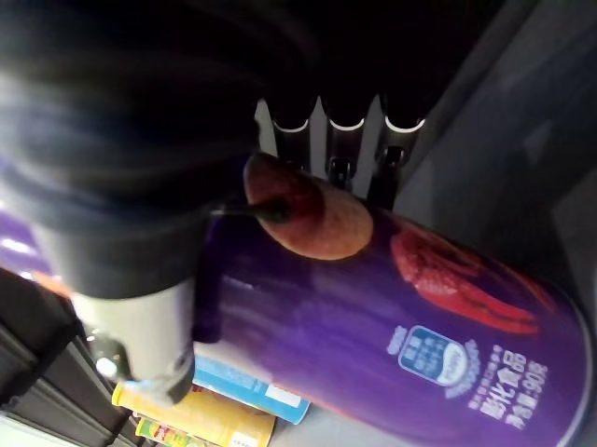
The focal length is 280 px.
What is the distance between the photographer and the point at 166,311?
0.225ft

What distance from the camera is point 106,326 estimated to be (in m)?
0.07

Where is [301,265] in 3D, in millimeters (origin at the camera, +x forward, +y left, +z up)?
(81, -3, -9)

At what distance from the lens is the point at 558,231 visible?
10.6 cm

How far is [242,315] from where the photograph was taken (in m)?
0.08

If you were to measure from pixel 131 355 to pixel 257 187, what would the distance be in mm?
56

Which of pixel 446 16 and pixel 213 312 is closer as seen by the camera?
pixel 446 16

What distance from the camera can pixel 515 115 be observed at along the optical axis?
139mm

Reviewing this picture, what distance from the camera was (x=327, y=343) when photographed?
0.08 metres

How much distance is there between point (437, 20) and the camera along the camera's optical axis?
0.06 meters

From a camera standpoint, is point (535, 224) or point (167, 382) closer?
point (167, 382)

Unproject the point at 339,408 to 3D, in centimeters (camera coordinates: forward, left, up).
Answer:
(8.6, -1.5, -5.3)

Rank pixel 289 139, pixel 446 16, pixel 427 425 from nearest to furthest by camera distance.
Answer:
pixel 446 16 → pixel 427 425 → pixel 289 139

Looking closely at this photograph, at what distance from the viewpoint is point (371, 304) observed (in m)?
0.08

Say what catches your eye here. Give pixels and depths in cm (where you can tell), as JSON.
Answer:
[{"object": "yellow can", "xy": [206, 413]}, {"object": "purple chips can", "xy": [392, 318], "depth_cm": 7.9}, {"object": "blue pack", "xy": [253, 386]}]

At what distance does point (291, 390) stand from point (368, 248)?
0.05 m

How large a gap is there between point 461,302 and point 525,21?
15.6cm

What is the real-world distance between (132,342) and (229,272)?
0.03 m
